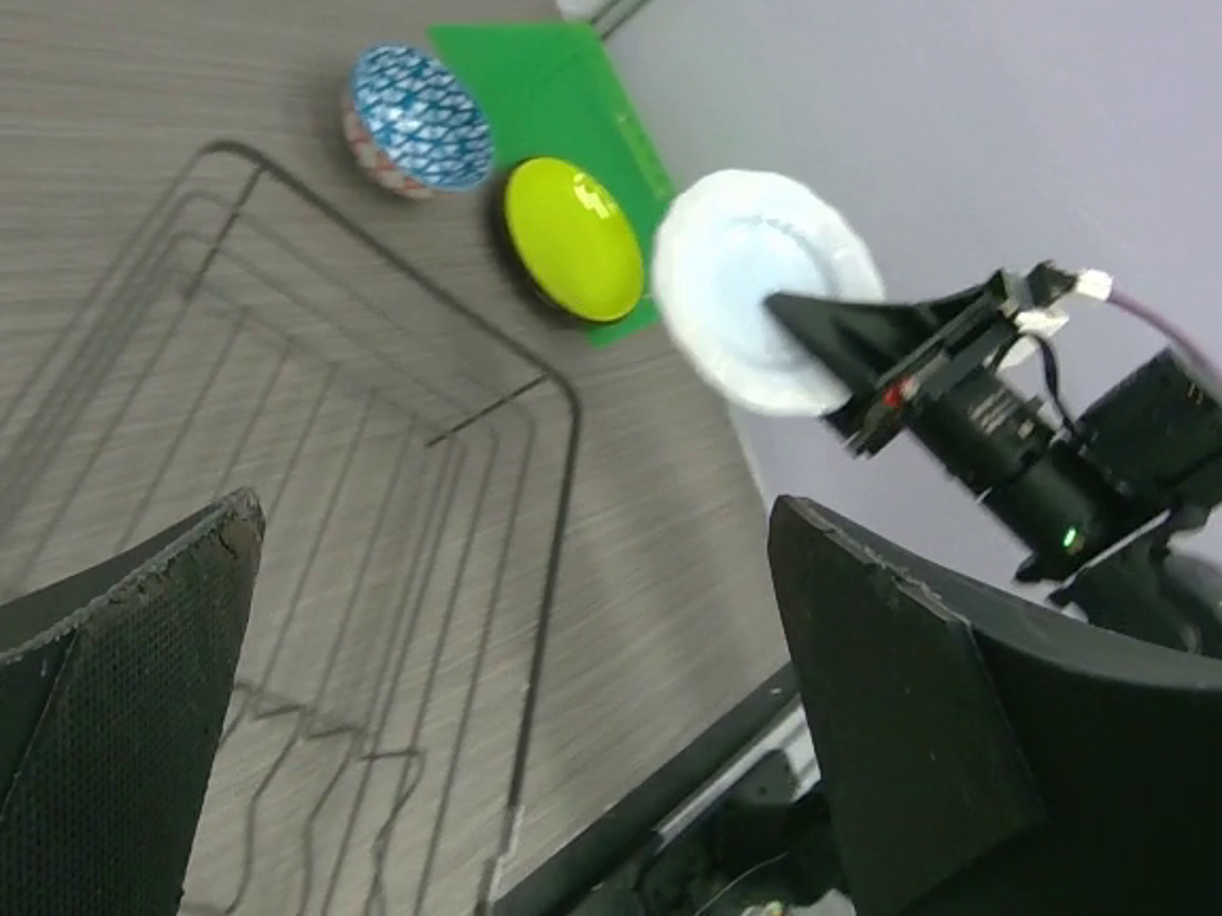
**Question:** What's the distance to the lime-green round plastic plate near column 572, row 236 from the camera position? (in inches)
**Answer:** 28.5 in

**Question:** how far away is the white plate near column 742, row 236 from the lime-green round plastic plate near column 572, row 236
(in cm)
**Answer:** 27.1 cm

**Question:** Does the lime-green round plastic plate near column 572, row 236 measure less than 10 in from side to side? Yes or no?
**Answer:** Yes

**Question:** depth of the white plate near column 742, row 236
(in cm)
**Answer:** 47.4 cm

